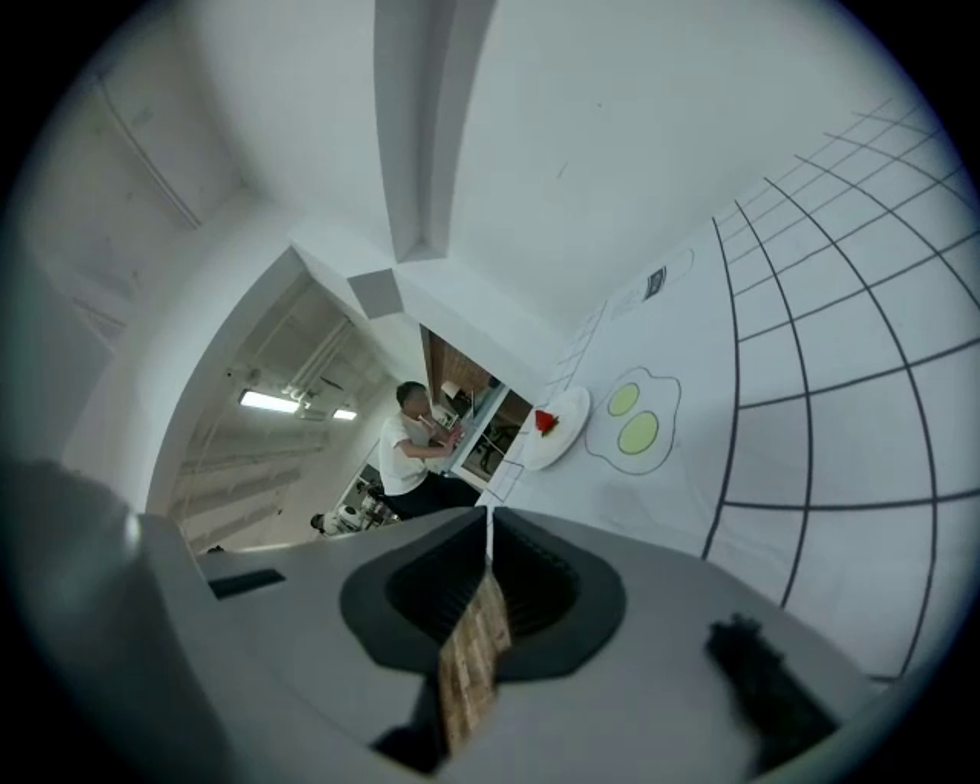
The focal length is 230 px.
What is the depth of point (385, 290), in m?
0.998
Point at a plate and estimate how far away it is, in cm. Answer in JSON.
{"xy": [570, 406], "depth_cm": 35.9}
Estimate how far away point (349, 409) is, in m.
4.666
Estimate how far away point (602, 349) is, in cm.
38.3
